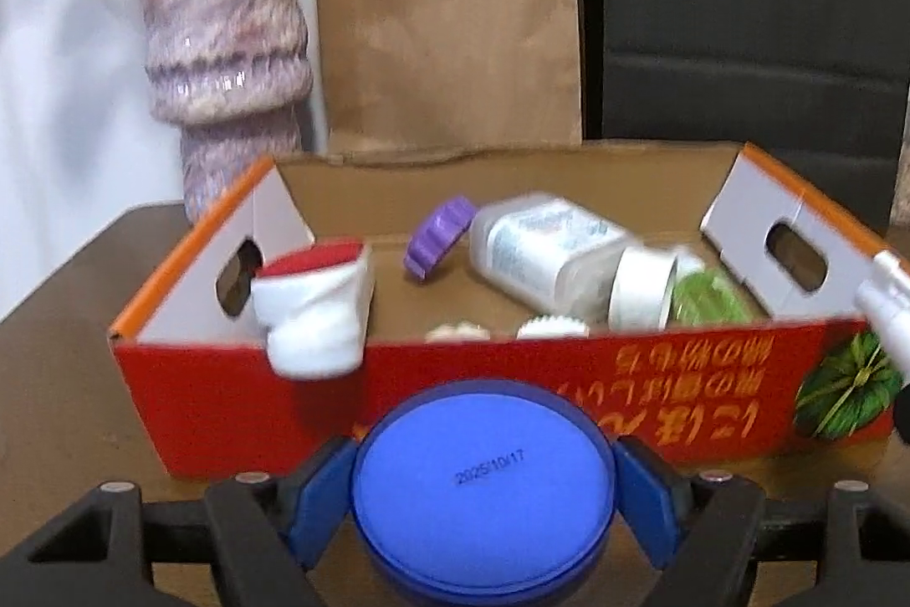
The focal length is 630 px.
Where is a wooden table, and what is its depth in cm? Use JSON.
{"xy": [30, 372], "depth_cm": 29.4}
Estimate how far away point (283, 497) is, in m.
0.107
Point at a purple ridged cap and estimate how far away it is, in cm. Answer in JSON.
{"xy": [437, 242], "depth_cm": 34.7}
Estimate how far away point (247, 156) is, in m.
0.435
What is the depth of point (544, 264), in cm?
31.4
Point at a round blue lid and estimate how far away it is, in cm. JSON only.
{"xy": [482, 494], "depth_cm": 13.9}
